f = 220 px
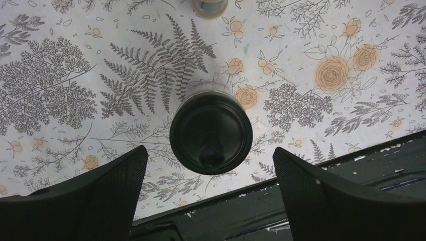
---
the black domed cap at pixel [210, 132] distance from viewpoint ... 15.4 cm
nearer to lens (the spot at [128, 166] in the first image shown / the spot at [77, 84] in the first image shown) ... the spot at [128, 166] in the first image shown
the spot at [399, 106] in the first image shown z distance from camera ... 26.9 cm
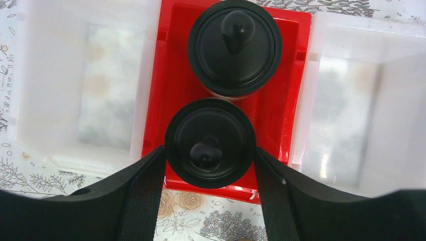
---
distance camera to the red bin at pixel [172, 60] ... 18.0 cm
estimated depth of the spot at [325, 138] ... 24.7 cm
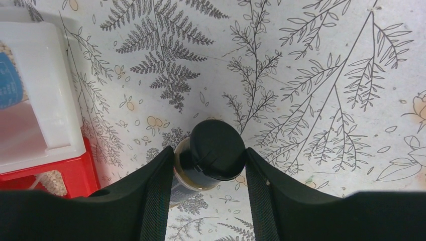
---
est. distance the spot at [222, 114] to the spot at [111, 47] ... 10.4 cm
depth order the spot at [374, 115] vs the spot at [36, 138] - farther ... the spot at [36, 138]
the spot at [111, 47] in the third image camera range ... 17.2 cm
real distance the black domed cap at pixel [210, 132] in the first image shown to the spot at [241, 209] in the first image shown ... 19.0 cm
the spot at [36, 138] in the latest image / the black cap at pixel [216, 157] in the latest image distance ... 19.4 cm
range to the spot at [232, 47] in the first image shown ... 24.7 cm
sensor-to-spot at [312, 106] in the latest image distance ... 14.0 cm
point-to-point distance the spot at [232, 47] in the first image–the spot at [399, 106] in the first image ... 22.5 cm
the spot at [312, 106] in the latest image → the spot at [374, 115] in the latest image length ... 3.5 cm
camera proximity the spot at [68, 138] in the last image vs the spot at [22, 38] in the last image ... the spot at [22, 38] in the last image
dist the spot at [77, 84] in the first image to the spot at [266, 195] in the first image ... 27.9 cm
